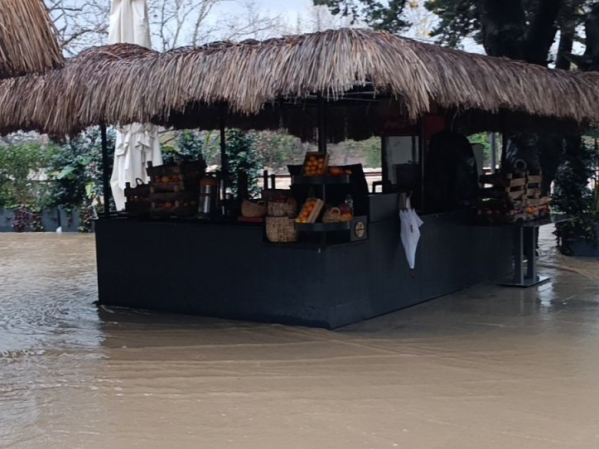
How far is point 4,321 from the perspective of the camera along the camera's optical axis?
8.22 meters

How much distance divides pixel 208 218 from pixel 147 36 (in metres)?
4.75

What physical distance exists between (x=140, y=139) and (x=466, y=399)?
8.20m

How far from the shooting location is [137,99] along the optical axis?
7332 mm

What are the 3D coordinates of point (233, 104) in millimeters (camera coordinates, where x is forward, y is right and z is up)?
(6763, -545, 997)

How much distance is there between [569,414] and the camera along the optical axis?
4806 mm

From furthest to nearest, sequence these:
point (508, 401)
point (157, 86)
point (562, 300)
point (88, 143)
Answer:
point (88, 143) > point (562, 300) > point (157, 86) > point (508, 401)

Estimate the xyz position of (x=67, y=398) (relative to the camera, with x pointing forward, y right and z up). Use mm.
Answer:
(5502, -1556, -1178)

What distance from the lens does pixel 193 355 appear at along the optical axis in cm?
653

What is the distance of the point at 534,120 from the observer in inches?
396

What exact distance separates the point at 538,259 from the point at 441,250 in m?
3.58

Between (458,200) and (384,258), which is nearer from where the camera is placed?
(384,258)

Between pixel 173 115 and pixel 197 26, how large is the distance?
55.1 feet

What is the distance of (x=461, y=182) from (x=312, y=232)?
2933 mm

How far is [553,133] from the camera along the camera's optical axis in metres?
11.3

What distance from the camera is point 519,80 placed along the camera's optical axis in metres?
7.81

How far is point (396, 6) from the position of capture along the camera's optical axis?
15592 millimetres

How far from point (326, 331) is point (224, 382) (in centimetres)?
159

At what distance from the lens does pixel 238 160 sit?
15866mm

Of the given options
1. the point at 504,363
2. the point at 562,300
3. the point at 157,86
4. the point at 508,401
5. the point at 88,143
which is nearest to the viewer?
the point at 508,401

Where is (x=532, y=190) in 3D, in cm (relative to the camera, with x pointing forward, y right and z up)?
(925, 276, 41)

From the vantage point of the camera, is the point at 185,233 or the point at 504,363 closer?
the point at 504,363

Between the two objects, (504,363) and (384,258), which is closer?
(504,363)
